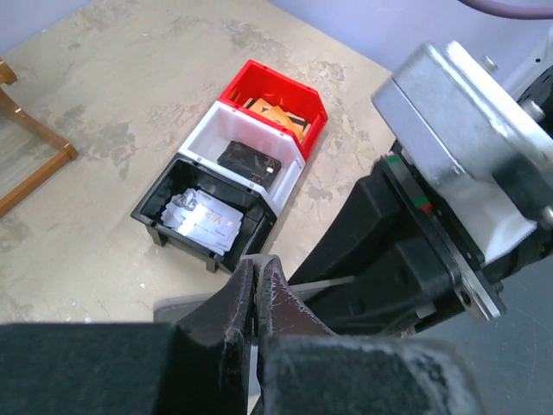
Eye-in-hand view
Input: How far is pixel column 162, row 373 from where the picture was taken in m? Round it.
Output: About 0.03 metres.
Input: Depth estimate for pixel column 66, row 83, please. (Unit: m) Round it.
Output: About 0.61 metres.
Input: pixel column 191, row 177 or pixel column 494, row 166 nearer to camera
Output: Pixel column 494, row 166.
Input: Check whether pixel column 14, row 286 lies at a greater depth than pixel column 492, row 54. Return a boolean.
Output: False
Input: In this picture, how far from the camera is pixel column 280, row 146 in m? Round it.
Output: About 0.57 metres.
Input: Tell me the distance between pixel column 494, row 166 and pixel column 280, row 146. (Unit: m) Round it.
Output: About 0.50 metres.
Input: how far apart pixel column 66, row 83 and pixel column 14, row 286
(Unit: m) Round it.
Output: About 0.37 metres.
